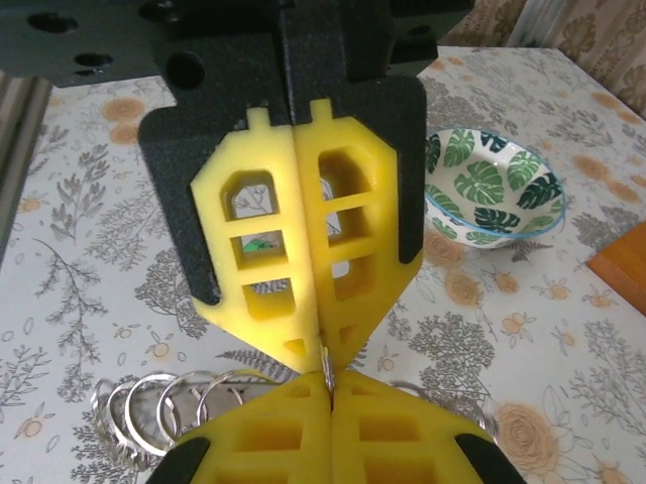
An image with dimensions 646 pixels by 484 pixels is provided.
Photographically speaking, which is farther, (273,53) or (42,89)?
(42,89)

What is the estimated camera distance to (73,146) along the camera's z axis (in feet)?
1.128

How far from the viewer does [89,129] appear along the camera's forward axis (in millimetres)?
361

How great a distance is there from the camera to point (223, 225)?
0.245ft

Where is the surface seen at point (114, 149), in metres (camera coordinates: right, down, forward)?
(-0.188, -0.082, 0.348)

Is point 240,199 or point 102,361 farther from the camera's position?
point 240,199

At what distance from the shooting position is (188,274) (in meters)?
0.077

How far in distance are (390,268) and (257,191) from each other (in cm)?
26.7

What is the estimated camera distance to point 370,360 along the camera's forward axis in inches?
10.11

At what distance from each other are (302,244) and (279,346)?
2.6 centimetres

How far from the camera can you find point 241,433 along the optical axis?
6.7 centimetres

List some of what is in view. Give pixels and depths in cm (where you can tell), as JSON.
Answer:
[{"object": "green-leaf bowl", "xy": [485, 197], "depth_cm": 35.5}, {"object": "keyring", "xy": [151, 411]}, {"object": "green key", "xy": [262, 243]}]

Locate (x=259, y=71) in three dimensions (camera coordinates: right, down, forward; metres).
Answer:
(-0.011, -0.029, 0.067)

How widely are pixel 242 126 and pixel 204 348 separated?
0.684 ft

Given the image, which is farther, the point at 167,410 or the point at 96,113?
the point at 96,113

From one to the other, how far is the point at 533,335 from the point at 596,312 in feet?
0.215

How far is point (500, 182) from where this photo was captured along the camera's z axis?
351 mm

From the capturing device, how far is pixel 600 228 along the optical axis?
0.369 meters
